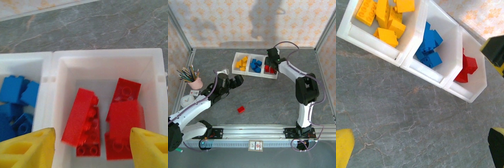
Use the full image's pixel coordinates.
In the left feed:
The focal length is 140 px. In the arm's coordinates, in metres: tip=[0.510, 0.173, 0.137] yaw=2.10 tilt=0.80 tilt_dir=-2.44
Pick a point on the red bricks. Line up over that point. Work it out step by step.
Red bricks: at (124, 119)
Where the gripper would land: (104, 132)
Offset right in the picture ≈ 0.025 m
Offset up in the picture ≈ 0.013 m
Picture right, in the arm's axes = (cos(yaw), sin(yaw)) = (cos(2.10), sin(2.10)) = (-0.505, 0.863)
Picture up, in the arm's axes = (-sin(yaw), cos(yaw)) = (-0.863, -0.505)
Move = offset right × picture right + offset up × picture up = 0.025 × (-0.505, 0.863) + 0.013 × (-0.863, -0.505) = (-0.024, 0.015) m
Goal = tip + move = (0.510, 0.173) + (-0.024, 0.015) = (0.486, 0.188) m
Distance to move = √((-0.024)² + 0.015²) = 0.028 m
Lined up before moving (within 0.02 m)? 0.028 ≥ 0.02, so no
